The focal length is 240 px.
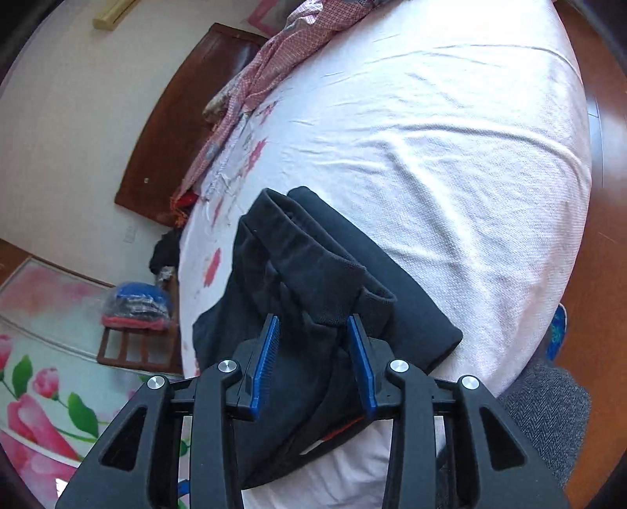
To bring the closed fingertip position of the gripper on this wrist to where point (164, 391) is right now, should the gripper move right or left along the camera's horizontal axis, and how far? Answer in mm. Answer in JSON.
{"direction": "left", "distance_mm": 49}

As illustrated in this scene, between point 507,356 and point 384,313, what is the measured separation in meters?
0.084

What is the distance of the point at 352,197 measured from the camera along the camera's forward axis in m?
0.232

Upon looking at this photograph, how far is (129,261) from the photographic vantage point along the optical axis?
1.704 metres

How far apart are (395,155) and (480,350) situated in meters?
0.179

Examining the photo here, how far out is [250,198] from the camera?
0.471m

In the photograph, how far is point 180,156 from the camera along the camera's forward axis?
5.084 feet

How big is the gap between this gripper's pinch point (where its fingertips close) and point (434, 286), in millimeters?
84

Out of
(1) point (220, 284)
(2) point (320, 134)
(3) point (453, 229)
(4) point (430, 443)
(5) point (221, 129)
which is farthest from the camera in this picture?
(5) point (221, 129)

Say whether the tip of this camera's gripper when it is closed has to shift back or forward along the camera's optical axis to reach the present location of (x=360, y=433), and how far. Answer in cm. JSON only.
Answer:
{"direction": "forward", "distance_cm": 3.2}

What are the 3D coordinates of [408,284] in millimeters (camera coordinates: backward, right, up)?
(-145, 60, -14)

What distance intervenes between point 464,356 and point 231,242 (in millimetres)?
452

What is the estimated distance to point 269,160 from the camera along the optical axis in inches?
18.15

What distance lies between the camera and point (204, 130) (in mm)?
1548

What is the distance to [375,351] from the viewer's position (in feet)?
0.290

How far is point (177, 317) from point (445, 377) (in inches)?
47.11

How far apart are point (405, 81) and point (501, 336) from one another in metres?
0.279

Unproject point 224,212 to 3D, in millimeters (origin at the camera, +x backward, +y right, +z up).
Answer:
(-623, -244, 136)

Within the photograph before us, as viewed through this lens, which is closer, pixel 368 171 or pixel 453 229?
pixel 453 229

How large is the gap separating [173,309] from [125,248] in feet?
3.464

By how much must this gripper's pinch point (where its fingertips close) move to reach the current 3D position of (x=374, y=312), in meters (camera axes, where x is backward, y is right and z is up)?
(-0.004, 0.033, 0.008)

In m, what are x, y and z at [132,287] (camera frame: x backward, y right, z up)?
(-1.168, -1.103, -0.150)

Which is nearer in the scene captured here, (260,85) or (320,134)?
(320,134)

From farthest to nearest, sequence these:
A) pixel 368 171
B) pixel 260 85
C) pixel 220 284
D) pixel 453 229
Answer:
pixel 260 85 > pixel 220 284 > pixel 368 171 > pixel 453 229

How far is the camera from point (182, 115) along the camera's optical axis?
4.662 feet

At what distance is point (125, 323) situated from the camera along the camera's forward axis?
107.4cm

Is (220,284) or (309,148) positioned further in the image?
(220,284)
